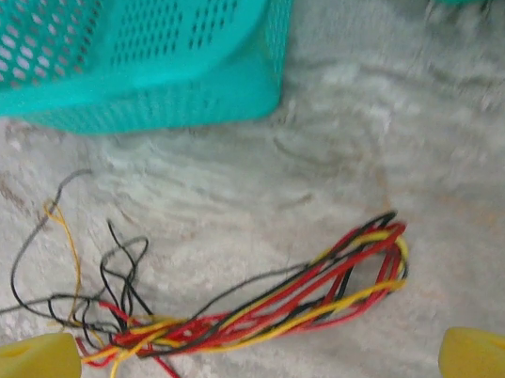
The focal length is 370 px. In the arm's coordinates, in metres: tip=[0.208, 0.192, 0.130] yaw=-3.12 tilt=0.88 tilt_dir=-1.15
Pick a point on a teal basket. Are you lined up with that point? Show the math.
Teal basket: at (78, 58)
Spot straight below the gripper: (354, 345)
Error right in the image ≈ -0.218 m
Error up in the image ≈ 0.252 m
Image right, in the arm's axes = (cos(yaw), sin(yaw)) = (cos(-3.12), sin(-3.12)) = (-1.000, -0.022)
Image up, in the arm's axes = (-sin(yaw), cos(yaw)) = (0.022, -1.000)
Move = error right × image right + error up × image up = -0.218 × (-1.000, -0.022) + 0.252 × (0.022, -1.000) = (0.224, -0.247) m
New position = tip + move = (0.208, 0.192) + (0.224, -0.247) = (0.432, -0.055) m
Length of the move = √(0.224² + (-0.247)²) = 0.333 m
Lined up (within 0.02 m)? 0.333 ≥ 0.02, so no
